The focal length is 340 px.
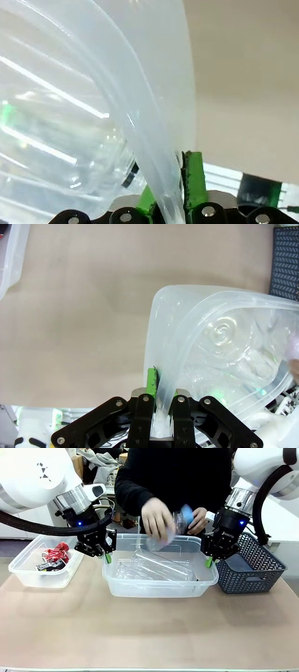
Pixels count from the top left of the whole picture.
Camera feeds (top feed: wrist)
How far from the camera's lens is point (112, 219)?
0.111m

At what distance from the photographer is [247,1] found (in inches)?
10.87

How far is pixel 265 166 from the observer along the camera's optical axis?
1.305ft

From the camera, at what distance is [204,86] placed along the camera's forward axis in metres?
0.356

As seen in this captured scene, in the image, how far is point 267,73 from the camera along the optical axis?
31.5cm

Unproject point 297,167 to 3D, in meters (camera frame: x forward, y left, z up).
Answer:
(0.378, -0.174, -0.067)

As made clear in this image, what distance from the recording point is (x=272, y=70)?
31.1cm

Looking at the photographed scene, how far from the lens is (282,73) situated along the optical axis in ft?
1.011

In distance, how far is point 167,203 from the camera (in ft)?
0.416

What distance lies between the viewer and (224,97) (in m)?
0.354

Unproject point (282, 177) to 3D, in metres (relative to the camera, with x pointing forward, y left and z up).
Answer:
(0.400, -0.163, -0.083)

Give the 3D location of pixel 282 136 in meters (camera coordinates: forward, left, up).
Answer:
(0.357, -0.145, -0.027)
